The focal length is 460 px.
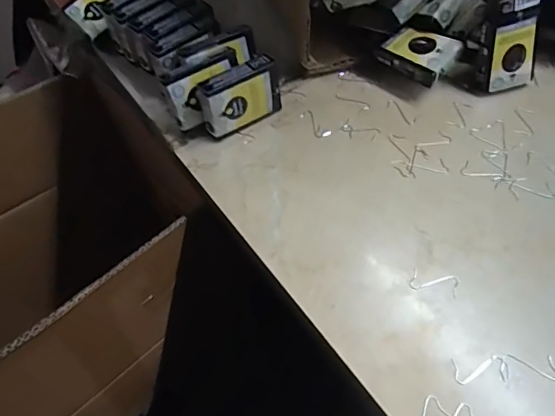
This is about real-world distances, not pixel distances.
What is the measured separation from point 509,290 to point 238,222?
212 mm

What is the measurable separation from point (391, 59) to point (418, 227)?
0.584 ft

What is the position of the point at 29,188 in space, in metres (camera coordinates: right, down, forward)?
(-0.357, -0.028, 0.666)

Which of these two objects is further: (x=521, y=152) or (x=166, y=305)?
(x=166, y=305)

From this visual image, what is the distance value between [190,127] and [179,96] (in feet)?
0.102

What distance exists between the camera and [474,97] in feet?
1.493

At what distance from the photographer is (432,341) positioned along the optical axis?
32.2cm

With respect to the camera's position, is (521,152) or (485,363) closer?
(485,363)

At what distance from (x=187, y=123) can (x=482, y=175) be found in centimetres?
26.7

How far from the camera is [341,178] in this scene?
1.328ft

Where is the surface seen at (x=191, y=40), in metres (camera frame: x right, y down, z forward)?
(-0.080, -0.158, 0.435)

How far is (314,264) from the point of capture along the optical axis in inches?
14.23

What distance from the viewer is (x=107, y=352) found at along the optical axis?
0.454 metres

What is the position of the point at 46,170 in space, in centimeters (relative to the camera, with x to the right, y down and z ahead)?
(-33.2, -5.4, 66.5)

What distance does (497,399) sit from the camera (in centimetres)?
29.9

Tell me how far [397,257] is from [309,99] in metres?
0.191

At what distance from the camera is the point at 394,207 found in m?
0.386

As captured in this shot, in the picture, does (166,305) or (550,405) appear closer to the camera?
(550,405)

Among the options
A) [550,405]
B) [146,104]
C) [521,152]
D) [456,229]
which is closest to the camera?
[550,405]

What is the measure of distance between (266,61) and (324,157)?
0.329ft

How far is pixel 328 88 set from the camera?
0.471 meters

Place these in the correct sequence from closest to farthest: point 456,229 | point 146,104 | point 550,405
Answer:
point 550,405 < point 456,229 < point 146,104

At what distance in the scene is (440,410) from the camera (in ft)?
0.975
